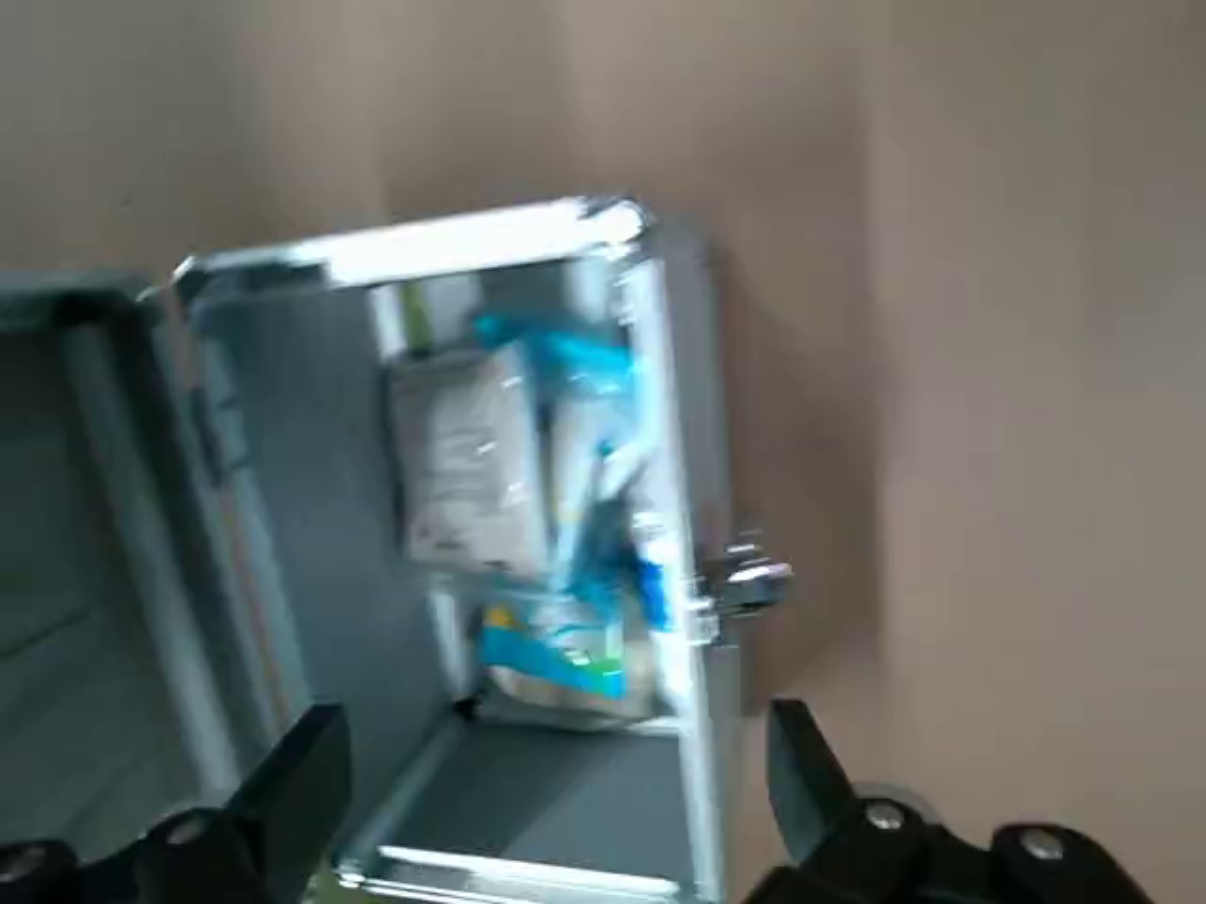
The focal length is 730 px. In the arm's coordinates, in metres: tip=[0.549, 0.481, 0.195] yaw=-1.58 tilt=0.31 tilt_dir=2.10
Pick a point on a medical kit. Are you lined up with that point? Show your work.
Medical kit: pixel (669, 567)
Where the gripper would land: (698, 464)
Error right in the picture ≈ 0.009 m (measured in the arm's xy plane; from this camera angle, the point appears left of the landing spot)
Error up in the picture ≈ 0.001 m
Picture right, in the arm's axes = (cos(yaw), sin(yaw)) = (cos(-1.58), sin(-1.58)) = (-0.009, -1.000)
Picture up, in the arm's axes = (-sin(yaw), cos(yaw)) = (1.000, -0.009)
Move = error right × picture right + error up × picture up = 0.009 × (-0.009, -1.000) + 0.001 × (1.000, -0.009) = (0.001, -0.009) m
Goal = tip + move = (0.549, 0.481) + (0.001, -0.009) = (0.550, 0.472) m
Length of the move = √(0.001² + (-0.009)²) = 0.009 m
Lined up (within 0.02 m)? 0.009 < 0.02, so yes
